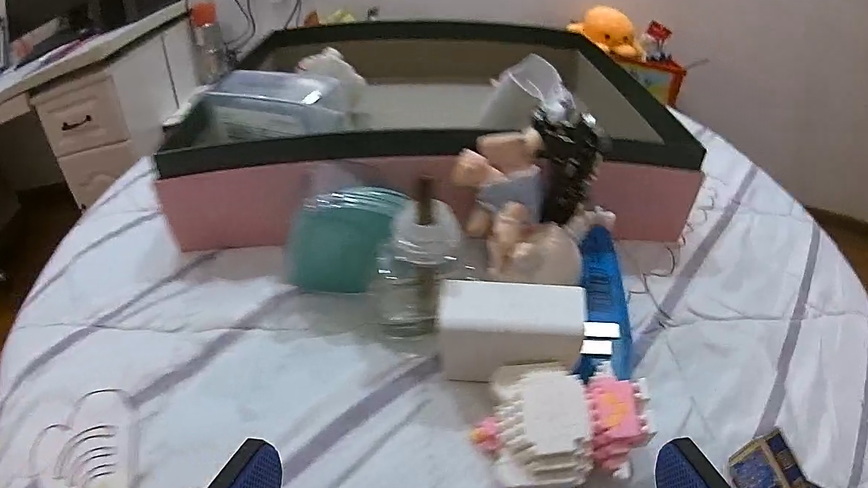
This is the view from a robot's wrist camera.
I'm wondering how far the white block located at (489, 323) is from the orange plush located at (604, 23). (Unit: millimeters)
approximately 1174 millimetres
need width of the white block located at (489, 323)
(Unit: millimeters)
approximately 28 millimetres
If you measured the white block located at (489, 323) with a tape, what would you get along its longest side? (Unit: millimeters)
approximately 48 millimetres
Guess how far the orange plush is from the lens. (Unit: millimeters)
approximately 975 millimetres
